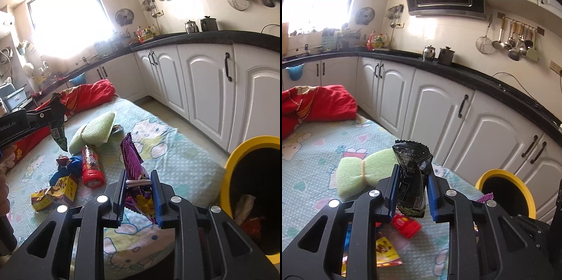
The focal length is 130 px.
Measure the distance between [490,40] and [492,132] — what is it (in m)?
0.844

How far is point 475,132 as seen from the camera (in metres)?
0.640

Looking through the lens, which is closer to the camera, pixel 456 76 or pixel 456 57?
pixel 456 76

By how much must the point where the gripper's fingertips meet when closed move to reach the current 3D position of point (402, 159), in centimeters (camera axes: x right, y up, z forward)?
(-0.5, 1.6, -2.3)

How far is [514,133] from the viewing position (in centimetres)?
50.4

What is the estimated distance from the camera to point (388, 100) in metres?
1.023

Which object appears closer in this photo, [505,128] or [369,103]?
[505,128]

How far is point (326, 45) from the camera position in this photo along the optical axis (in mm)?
1005

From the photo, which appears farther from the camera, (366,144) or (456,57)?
(456,57)

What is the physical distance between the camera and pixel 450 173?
0.963ft

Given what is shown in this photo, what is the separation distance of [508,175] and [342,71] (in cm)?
154.0

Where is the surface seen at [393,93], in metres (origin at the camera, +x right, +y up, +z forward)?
(-0.217, 0.353, 0.952)

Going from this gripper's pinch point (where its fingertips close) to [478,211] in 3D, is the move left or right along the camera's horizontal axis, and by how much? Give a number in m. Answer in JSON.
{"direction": "right", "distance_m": 0.046}

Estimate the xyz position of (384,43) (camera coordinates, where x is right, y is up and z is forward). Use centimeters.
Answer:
(-46.9, 126.6, 135.7)

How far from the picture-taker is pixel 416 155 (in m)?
0.109

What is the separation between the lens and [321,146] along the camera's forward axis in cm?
24.7

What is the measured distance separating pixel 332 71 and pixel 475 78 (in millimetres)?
1262

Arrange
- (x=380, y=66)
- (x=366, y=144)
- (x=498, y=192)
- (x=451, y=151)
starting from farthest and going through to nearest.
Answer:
(x=380, y=66)
(x=451, y=151)
(x=498, y=192)
(x=366, y=144)

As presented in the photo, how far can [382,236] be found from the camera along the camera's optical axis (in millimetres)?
140

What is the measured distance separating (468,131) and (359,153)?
55.5 centimetres

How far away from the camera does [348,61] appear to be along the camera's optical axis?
3.382 feet

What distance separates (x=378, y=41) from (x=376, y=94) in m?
0.871

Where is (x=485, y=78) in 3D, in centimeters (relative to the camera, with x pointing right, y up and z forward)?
(55.0, 50.7, 94.4)

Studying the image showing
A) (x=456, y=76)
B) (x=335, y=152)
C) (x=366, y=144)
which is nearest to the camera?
(x=335, y=152)

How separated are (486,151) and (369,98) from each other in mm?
1124

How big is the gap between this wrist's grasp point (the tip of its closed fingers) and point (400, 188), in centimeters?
2.6

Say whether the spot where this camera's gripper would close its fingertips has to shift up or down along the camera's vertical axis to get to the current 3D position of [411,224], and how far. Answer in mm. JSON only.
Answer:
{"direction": "down", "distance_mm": 89}
